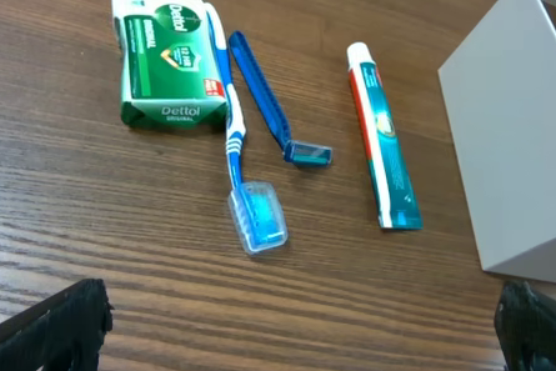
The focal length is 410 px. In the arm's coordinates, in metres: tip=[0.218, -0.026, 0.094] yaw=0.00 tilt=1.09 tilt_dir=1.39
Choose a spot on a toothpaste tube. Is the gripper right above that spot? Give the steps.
Toothpaste tube: pixel (399, 212)
Spot straight below the gripper: (219, 361)
Offset right in the image ≈ 0.097 m
Offset up in the image ≈ 0.086 m
Image right, in the arm's axes = (cos(yaw), sin(yaw)) = (cos(0.00), sin(0.00)) = (1.000, 0.000)
Image up, in the arm's axes = (-sin(yaw), cos(yaw)) = (0.000, 1.000)
Move = offset right × image right + offset up × image up = 0.097 × (1.000, 0.000) + 0.086 × (0.000, 1.000) = (0.097, 0.086) m
Target = tip + move = (0.218, -0.026) + (0.097, 0.086) = (0.315, 0.060) m
Distance to move = √(0.097² + 0.086²) = 0.130 m
Lined up (within 0.02 m)? 0.130 ≥ 0.02, so no
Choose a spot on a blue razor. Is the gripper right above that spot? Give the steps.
Blue razor: pixel (305, 154)
Spot straight below the gripper: (219, 361)
Offset right in the image ≈ 0.036 m
Offset up in the image ≈ 0.114 m
Image right, in the arm's axes = (cos(yaw), sin(yaw)) = (cos(0.00), sin(0.00)) = (1.000, 0.000)
Image up, in the arm's axes = (-sin(yaw), cos(yaw)) = (0.000, 1.000)
Move = offset right × image right + offset up × image up = 0.036 × (1.000, 0.000) + 0.114 × (0.000, 1.000) = (0.036, 0.114) m
Target = tip + move = (0.218, -0.026) + (0.036, 0.114) = (0.254, 0.088) m
Distance to move = √(0.036² + 0.114²) = 0.120 m
Lined up (within 0.02 m)? 0.120 ≥ 0.02, so no
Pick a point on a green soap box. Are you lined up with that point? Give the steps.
Green soap box: pixel (171, 85)
Spot straight below the gripper: (219, 361)
Offset right in the image ≈ -0.047 m
Offset up in the image ≈ 0.127 m
Image right, in the arm's axes = (cos(yaw), sin(yaw)) = (cos(0.00), sin(0.00)) = (1.000, 0.000)
Image up, in the arm's axes = (-sin(yaw), cos(yaw)) = (0.000, 1.000)
Move = offset right × image right + offset up × image up = -0.047 × (1.000, 0.000) + 0.127 × (0.000, 1.000) = (-0.047, 0.127) m
Target = tip + move = (0.218, -0.026) + (-0.047, 0.127) = (0.171, 0.101) m
Distance to move = √((-0.047)² + 0.127²) = 0.135 m
Lined up (within 0.02 m)? 0.135 ≥ 0.02, so no
